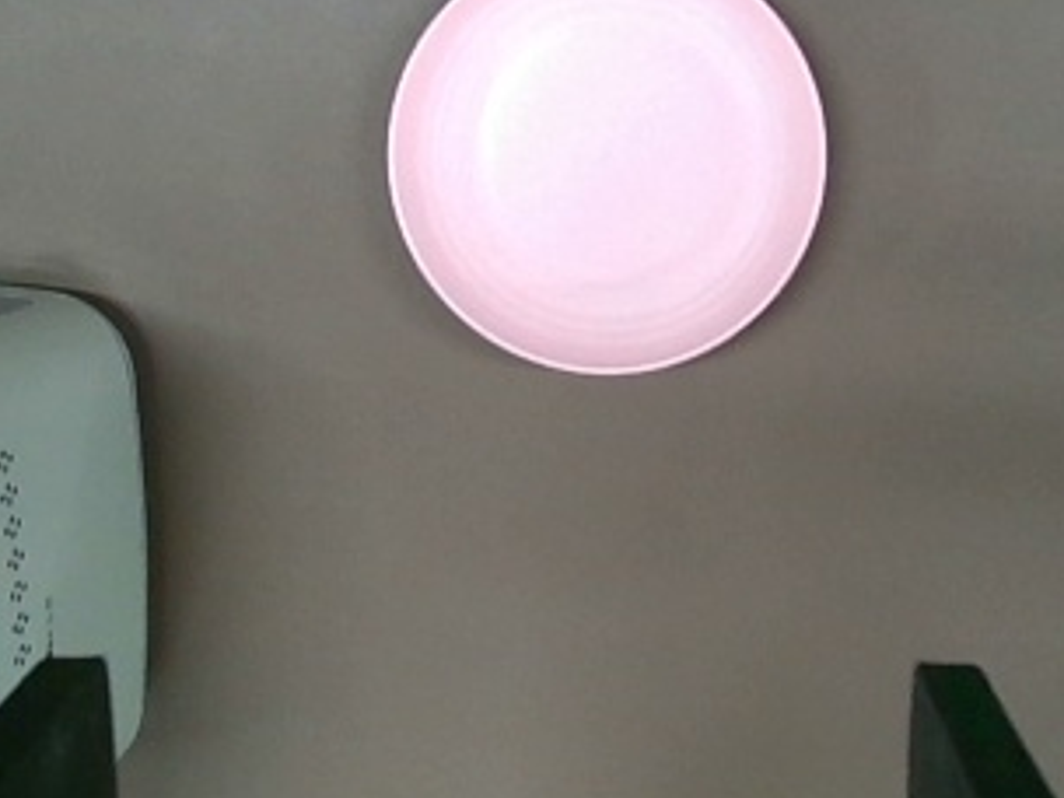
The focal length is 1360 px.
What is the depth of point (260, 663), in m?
0.67
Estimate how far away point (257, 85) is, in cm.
63.5
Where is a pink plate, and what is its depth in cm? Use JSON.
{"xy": [603, 120], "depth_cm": 62.5}
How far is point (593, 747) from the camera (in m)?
0.67
